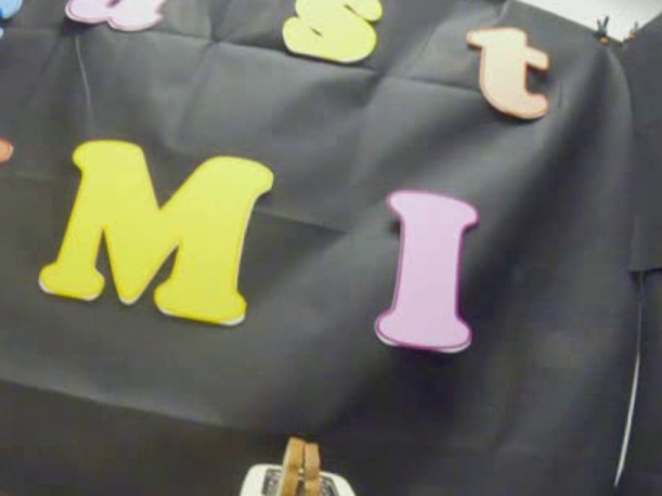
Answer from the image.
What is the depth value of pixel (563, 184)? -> 0.980 m
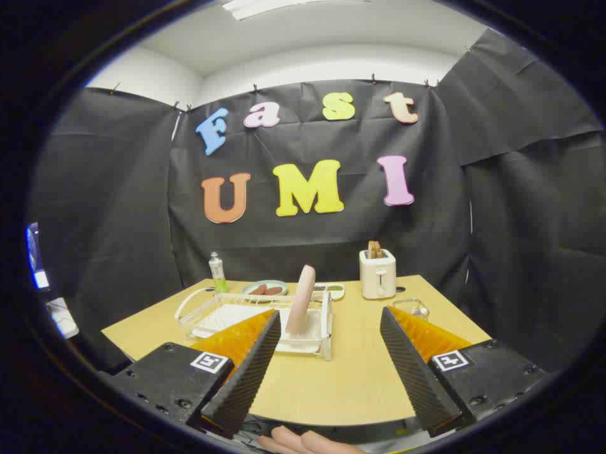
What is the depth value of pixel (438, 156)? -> 0.886 m
